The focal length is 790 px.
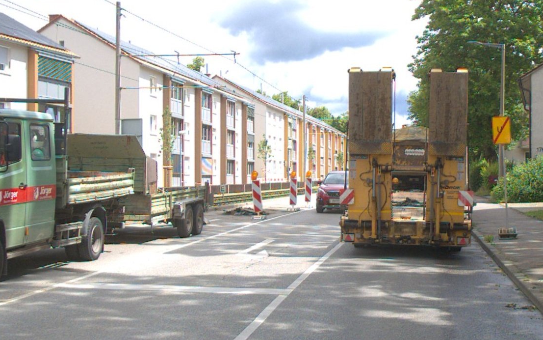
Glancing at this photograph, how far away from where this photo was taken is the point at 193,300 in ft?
32.8

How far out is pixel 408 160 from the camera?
2567 cm

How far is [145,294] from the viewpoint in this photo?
34.2 feet

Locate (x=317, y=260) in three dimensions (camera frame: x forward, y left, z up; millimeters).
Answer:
(14428, -833, -1578)

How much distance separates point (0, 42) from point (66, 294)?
35.0 metres

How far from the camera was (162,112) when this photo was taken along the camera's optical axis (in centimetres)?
5910

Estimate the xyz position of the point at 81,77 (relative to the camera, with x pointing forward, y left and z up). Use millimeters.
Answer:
(56159, 13172, 6088)

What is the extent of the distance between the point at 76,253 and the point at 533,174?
28.7m

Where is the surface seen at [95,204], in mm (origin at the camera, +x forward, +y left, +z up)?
(14162, 3091, -578)

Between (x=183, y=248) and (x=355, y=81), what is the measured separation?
5.03 metres

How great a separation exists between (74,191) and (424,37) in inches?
1872

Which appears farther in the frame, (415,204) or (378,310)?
(415,204)

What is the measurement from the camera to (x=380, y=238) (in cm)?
1477

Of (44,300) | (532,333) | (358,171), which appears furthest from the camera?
(358,171)

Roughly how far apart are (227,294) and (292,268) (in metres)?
2.92

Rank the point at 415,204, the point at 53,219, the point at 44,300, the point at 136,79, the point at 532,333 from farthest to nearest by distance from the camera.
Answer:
1. the point at 136,79
2. the point at 415,204
3. the point at 53,219
4. the point at 44,300
5. the point at 532,333

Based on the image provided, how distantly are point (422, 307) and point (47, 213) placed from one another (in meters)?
5.97

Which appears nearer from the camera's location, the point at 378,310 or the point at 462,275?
the point at 378,310

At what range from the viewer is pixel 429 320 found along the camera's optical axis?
860 centimetres

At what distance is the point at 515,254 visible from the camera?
582 inches

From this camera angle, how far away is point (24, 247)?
39.6ft

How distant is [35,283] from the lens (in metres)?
11.3

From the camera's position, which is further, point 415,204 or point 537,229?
point 537,229
